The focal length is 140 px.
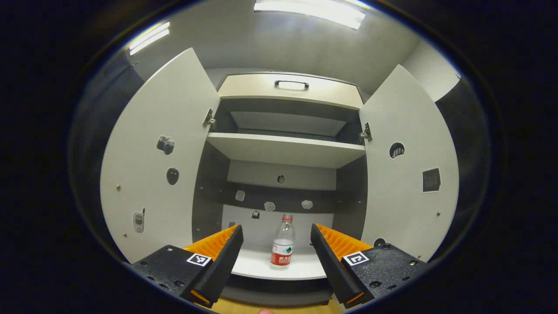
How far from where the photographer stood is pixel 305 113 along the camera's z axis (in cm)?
45.0

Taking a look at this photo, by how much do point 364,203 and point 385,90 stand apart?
348 mm

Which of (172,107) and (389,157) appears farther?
(389,157)

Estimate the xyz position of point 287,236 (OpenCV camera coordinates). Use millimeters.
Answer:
(25, 235, 316)

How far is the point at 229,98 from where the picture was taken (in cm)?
40.7

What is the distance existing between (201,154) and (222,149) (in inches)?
4.81

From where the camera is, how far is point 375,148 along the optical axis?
298 mm

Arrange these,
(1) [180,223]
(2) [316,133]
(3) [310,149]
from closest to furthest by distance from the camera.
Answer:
(1) [180,223], (3) [310,149], (2) [316,133]

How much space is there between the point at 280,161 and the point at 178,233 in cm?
44.2

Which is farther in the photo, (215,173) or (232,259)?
(215,173)

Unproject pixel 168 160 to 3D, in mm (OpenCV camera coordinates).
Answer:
(-220, 4, 213)

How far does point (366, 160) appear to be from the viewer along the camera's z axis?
1.132ft

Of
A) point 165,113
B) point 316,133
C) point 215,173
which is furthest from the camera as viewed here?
point 316,133

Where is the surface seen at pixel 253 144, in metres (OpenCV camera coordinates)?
(-0.070, -0.047, 0.390)

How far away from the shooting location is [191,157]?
0.296 meters

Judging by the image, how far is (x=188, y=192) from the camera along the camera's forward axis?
28.8 centimetres

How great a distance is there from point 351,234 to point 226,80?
741 millimetres

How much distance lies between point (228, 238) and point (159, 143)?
0.221 m

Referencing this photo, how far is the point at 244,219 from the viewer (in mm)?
520

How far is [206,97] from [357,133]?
47.5cm

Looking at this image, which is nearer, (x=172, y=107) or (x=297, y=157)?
(x=172, y=107)

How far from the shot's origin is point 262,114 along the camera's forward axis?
1.662 feet

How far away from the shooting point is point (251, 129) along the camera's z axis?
2.070ft
